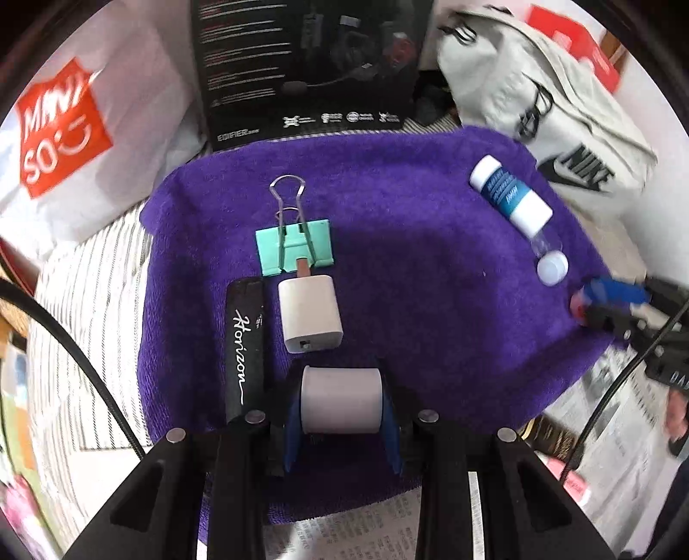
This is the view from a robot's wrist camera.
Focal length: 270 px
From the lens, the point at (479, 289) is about 0.157 m away.
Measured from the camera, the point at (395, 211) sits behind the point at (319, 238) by 0.034 m.
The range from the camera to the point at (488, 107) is 0.193 m.
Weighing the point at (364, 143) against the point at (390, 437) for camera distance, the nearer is the point at (390, 437).
